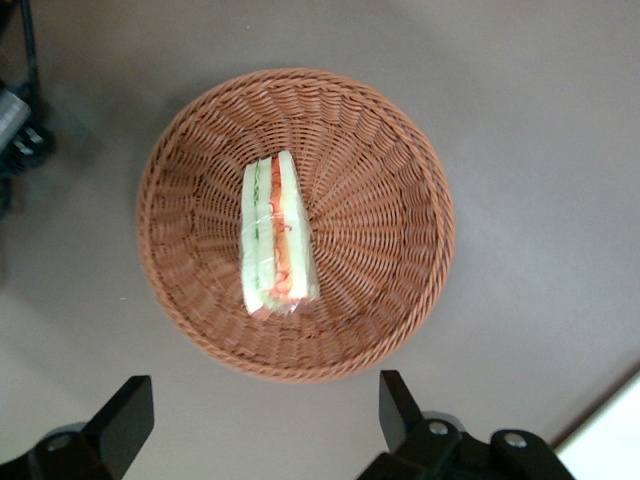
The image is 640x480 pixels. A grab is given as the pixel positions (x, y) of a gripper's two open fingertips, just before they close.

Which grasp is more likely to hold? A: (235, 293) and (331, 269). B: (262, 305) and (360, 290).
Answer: A

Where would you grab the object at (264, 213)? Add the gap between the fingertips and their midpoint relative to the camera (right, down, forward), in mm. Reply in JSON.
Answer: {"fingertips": [[231, 273], [320, 247]], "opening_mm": 78, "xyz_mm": [-39, 13, 318]}

